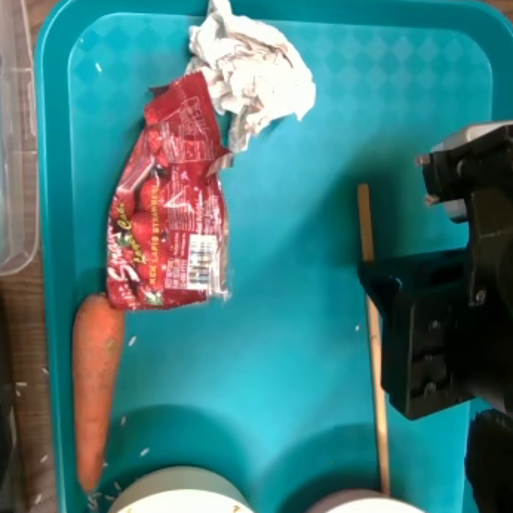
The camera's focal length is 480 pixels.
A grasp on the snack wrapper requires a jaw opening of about 6 centimeters.
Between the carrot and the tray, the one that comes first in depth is the carrot.
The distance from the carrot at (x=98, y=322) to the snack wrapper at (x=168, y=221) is 7 centimeters.
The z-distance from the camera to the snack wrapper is 28 centimeters.
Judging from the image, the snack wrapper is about 12 centimeters long.
